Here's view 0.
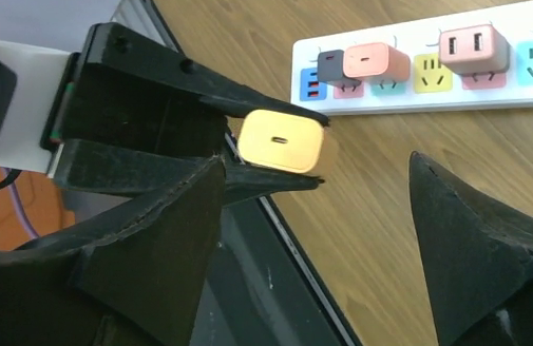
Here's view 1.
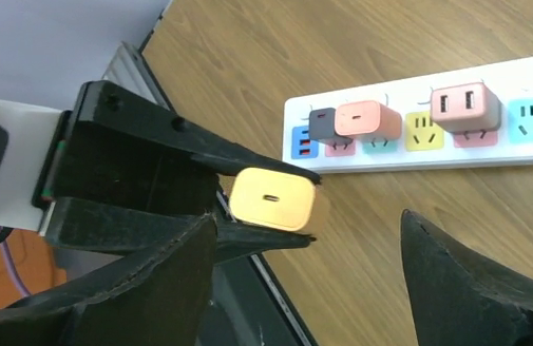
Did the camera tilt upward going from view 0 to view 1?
yes
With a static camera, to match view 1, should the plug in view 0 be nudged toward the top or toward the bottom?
toward the bottom
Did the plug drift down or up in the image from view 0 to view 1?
down
